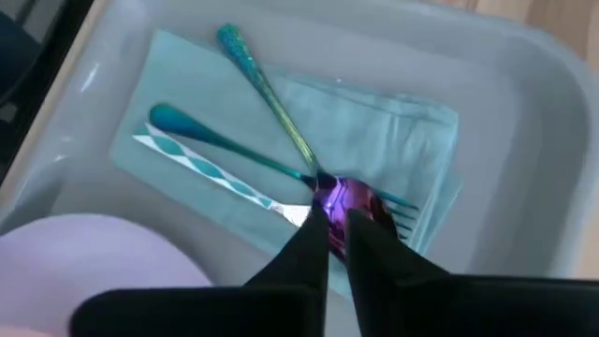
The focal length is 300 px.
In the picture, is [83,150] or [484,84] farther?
[83,150]

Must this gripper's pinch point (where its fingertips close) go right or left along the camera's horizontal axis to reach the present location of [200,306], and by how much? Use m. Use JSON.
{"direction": "left", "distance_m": 0.022}

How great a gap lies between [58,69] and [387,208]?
0.294 meters

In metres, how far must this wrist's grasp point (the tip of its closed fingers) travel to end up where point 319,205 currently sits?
0.085

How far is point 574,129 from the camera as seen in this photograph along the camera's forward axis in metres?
0.178

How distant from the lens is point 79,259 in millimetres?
212

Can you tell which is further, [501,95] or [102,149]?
[102,149]

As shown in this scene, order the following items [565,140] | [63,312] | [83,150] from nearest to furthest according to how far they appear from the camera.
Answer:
[565,140] < [63,312] < [83,150]

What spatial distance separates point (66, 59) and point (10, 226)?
0.141 m

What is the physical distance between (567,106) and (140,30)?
31.3 cm

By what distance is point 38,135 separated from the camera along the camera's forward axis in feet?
0.809

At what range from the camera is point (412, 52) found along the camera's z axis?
0.209 metres

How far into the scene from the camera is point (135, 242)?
0.663 feet

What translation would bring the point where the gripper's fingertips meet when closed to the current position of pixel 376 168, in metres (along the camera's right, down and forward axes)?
(0.035, -0.019, 0.085)

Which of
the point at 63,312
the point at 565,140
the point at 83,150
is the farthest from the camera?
the point at 83,150

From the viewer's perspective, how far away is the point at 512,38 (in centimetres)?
19.2

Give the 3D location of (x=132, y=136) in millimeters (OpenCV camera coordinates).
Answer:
(-132, -25, 231)

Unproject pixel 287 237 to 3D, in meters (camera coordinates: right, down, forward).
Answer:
(-0.011, 0.044, 0.197)

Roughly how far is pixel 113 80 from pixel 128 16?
55mm

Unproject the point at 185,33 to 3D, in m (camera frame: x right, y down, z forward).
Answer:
(-0.097, -0.111, 0.247)

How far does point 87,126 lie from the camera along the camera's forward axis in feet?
0.791

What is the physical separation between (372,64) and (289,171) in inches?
3.74

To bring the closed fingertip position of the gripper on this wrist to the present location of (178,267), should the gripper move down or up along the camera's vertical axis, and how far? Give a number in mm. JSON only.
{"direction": "down", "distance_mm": 45}

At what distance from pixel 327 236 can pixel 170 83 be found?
205mm

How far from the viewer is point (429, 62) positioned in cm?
20.6

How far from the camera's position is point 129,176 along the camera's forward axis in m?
0.226

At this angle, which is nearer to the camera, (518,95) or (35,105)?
(518,95)
